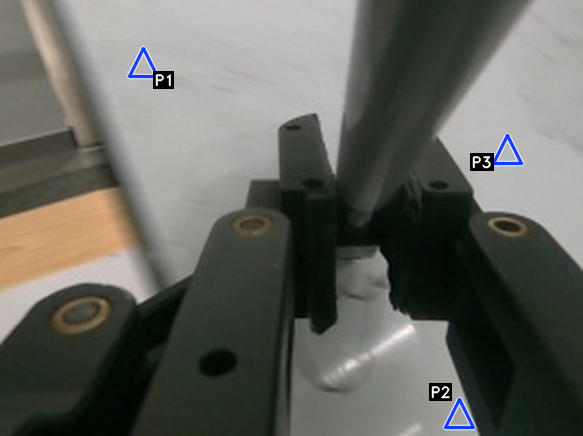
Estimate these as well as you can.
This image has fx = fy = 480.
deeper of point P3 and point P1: point P3
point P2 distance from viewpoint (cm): 12.0
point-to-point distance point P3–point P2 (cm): 8.0
